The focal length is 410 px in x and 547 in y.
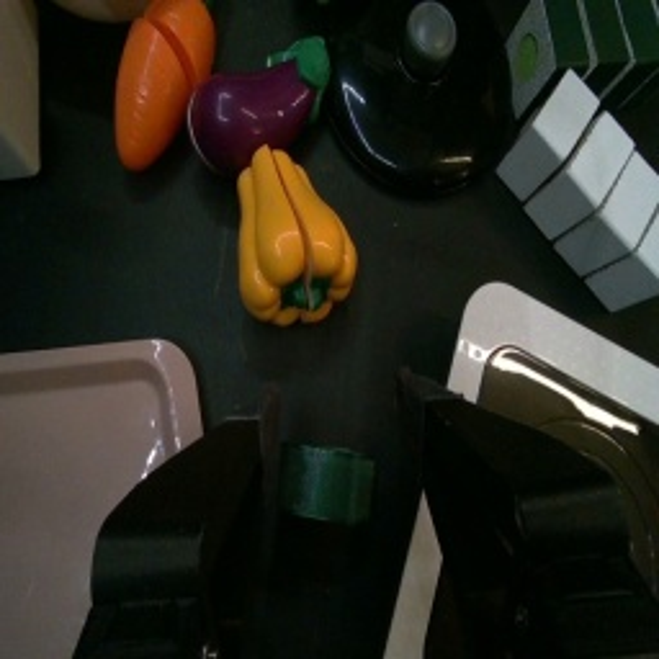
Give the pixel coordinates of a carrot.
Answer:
(163, 78)

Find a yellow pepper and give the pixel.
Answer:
[292, 238]

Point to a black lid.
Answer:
(426,93)

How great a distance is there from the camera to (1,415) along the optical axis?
0.178 m

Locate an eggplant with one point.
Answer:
(253, 109)
